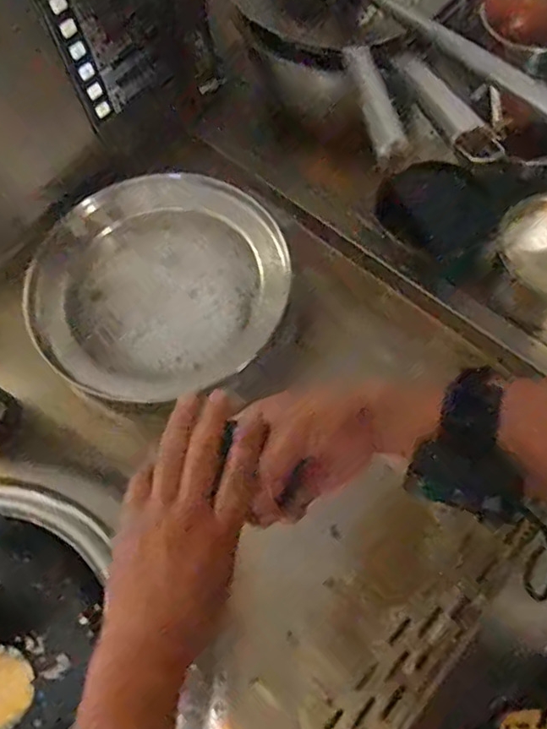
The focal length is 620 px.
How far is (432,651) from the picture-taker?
0.618 metres

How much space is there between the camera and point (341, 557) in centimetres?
65.9

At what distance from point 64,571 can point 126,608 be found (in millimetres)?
287

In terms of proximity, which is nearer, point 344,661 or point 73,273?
point 344,661

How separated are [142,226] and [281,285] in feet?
0.756

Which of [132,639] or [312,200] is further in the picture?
[312,200]

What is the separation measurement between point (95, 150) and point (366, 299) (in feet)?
1.310

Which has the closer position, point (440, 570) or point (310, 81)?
point (440, 570)

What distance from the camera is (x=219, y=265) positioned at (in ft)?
2.652

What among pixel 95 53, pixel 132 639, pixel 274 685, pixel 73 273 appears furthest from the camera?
pixel 73 273

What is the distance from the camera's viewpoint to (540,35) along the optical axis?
842 mm

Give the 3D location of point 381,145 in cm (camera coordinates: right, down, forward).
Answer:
(9.2, -18.7, 51.7)

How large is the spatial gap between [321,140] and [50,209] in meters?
0.357

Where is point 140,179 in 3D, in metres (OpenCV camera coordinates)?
(-0.171, -0.239, 0.789)

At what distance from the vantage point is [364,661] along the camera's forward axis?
0.619m

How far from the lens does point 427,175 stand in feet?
2.389

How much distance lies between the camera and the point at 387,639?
2.057 feet

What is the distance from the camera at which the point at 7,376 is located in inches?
30.35

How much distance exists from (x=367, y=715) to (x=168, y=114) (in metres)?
0.726

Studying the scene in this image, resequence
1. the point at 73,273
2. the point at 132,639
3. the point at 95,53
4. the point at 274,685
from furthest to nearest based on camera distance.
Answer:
the point at 73,273 → the point at 95,53 → the point at 274,685 → the point at 132,639

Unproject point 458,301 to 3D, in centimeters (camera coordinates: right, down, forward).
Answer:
(22.0, -7.5, 72.5)

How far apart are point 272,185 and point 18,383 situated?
41.1 centimetres

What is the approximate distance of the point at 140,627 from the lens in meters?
0.373
